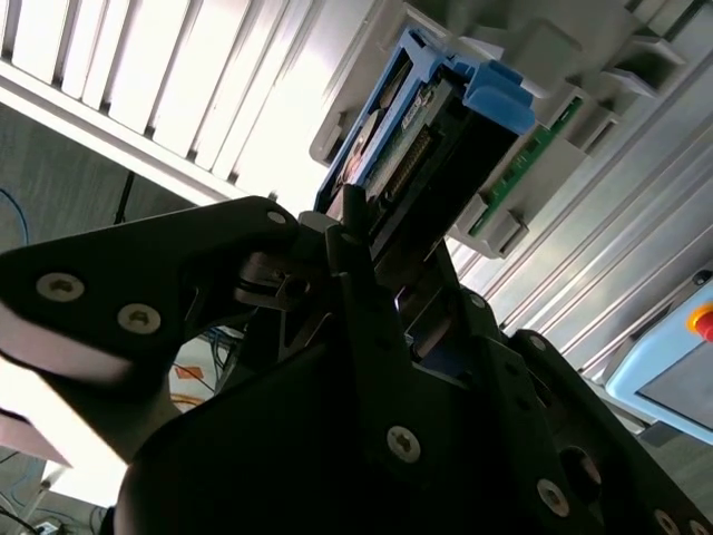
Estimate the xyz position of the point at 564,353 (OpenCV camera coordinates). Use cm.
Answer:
(23.4, 10.0, 49.3)

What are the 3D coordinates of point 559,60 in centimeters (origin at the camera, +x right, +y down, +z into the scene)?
(9.8, -9.8, 21.0)

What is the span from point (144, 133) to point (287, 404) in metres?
0.386

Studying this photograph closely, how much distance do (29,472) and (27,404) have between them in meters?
2.474

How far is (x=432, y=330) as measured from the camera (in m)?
0.128

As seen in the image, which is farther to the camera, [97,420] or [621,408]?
[621,408]

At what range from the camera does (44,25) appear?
34.3 centimetres

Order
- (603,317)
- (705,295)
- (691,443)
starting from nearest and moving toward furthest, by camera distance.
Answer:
(705,295)
(603,317)
(691,443)

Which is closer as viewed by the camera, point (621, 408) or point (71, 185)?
point (621, 408)

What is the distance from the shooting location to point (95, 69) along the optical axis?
0.358 meters

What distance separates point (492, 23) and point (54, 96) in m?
0.361

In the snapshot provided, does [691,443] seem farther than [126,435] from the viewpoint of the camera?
Yes

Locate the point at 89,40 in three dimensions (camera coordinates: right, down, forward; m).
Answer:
(-0.212, -0.179, 0.348)

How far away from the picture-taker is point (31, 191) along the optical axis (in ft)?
4.367

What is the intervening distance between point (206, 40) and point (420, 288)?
30.8cm

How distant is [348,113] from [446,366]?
292mm

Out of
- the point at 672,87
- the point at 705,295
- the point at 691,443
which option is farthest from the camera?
the point at 691,443

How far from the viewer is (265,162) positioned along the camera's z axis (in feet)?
1.294

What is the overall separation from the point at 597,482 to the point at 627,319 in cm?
44.3

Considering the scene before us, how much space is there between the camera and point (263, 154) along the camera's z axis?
39.1 centimetres

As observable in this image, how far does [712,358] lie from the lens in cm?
44.8

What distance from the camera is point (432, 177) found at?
0.413ft

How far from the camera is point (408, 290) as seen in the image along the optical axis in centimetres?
14.4
